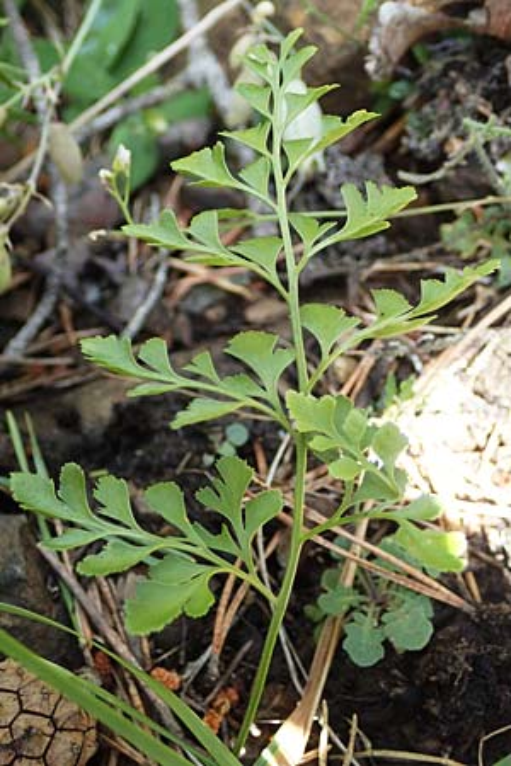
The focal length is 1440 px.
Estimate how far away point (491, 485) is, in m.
0.19
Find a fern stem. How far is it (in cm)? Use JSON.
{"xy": [297, 440], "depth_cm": 16.6}
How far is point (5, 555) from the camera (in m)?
0.19
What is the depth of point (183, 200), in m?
0.27
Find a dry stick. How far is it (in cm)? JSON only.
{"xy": [106, 632], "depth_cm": 18.8}
